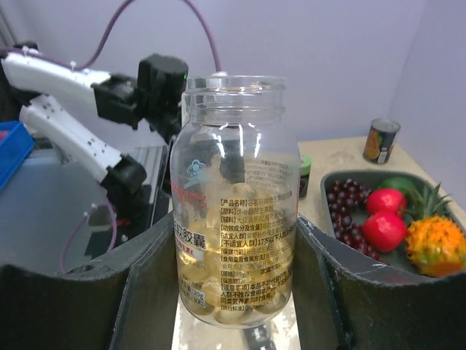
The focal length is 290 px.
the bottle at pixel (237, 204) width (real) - 4.7 cm
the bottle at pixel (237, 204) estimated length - 8.9 cm
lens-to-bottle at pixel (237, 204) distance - 9.5 cm
